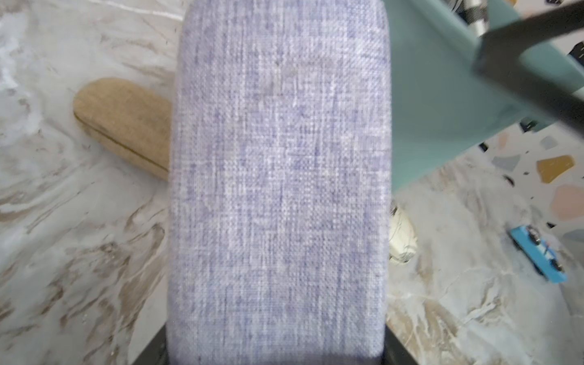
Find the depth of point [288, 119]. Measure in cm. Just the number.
6.9
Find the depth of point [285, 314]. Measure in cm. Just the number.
7.1
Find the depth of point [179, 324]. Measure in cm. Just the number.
7.2
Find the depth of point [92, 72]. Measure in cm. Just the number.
25.2
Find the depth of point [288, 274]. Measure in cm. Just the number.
7.1
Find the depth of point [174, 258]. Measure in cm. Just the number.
7.3
